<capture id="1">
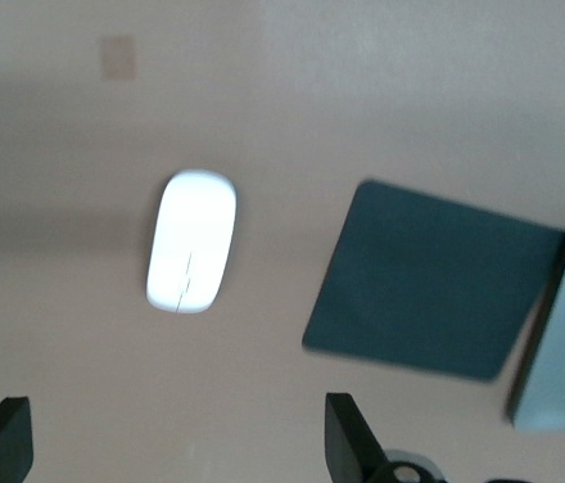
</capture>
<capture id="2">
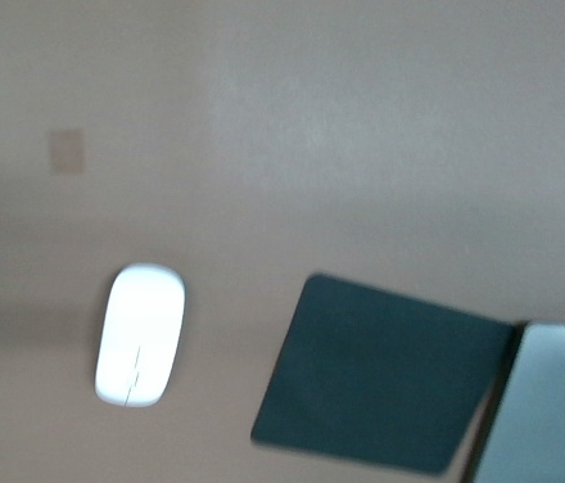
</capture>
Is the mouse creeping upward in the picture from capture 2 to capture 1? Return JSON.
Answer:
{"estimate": "yes"}
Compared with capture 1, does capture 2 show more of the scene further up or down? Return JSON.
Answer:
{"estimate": "up"}
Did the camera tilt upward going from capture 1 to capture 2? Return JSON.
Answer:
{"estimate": "yes"}
